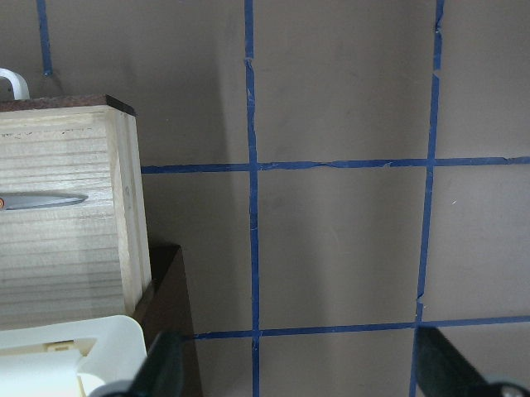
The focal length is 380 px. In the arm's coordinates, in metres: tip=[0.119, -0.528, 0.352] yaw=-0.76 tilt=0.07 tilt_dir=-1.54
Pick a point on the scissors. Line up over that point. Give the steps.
Scissors: pixel (10, 200)
Where the gripper would land: (262, 204)
Error right in the picture ≈ -0.252 m
Error up in the picture ≈ 0.030 m
Picture right, in the arm's axes = (cos(yaw), sin(yaw)) = (cos(-0.76), sin(-0.76)) = (0.725, -0.689)
Picture up, in the arm's axes = (-sin(yaw), cos(yaw)) = (0.689, 0.725)
Move = error right · picture right + error up · picture up = -0.252 · (0.725, -0.689) + 0.030 · (0.689, 0.725) = (-0.162, 0.195) m
Goal = tip + move = (0.119, -0.528) + (-0.162, 0.195) = (-0.043, -0.333) m
Distance to move = √((-0.162)² + 0.195²) = 0.254 m
Lined up before moving (within 0.02 m)? 0.254 ≥ 0.02, so no
